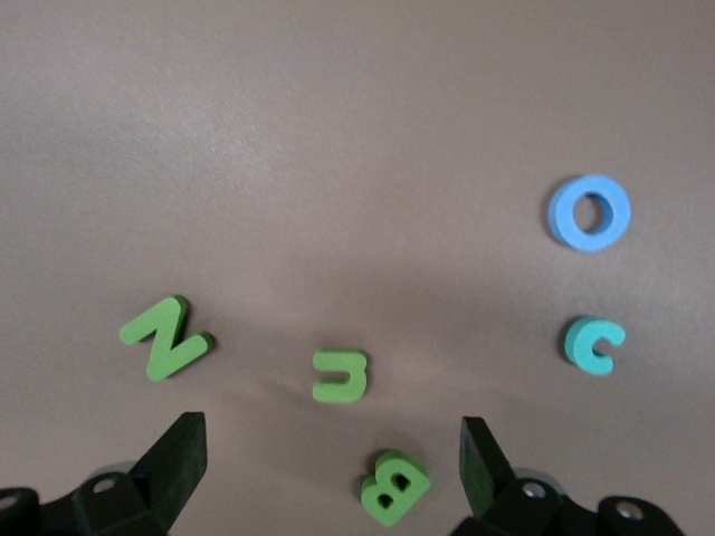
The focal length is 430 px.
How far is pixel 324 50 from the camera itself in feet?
0.605

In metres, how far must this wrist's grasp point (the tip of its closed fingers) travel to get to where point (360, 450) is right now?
0.050

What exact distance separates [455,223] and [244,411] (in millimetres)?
131

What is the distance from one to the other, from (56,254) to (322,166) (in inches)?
4.98

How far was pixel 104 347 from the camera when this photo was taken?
199 mm

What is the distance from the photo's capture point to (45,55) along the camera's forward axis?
0.183 meters

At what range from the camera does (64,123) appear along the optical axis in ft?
0.613

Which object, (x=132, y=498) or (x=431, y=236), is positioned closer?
(x=132, y=498)

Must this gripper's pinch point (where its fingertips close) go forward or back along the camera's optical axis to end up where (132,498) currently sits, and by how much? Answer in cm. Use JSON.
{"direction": "back", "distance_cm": 6.6}

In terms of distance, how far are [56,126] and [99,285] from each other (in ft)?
0.234

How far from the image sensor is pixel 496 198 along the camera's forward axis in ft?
0.634

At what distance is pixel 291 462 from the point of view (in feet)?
0.680

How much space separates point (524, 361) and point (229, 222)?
0.150 m

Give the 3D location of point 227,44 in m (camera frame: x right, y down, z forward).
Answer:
(-0.057, -0.098, 0.184)

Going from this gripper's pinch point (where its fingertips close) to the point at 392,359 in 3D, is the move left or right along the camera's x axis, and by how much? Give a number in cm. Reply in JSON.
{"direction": "right", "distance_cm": 2.5}

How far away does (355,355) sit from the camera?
0.193m

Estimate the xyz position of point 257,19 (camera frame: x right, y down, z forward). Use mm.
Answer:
(-44, -108, 183)

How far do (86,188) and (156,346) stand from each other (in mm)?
77

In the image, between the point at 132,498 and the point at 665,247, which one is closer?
the point at 132,498

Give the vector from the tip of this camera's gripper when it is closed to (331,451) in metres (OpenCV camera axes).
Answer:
(-0.004, 0.024, 0.043)

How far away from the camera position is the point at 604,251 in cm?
19.7

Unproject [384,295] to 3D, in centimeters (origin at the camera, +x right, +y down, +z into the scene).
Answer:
(1.1, 1.0, 19.8)

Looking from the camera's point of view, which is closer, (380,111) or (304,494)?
(380,111)

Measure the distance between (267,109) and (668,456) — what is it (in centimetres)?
25.0

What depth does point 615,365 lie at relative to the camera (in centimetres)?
20.3
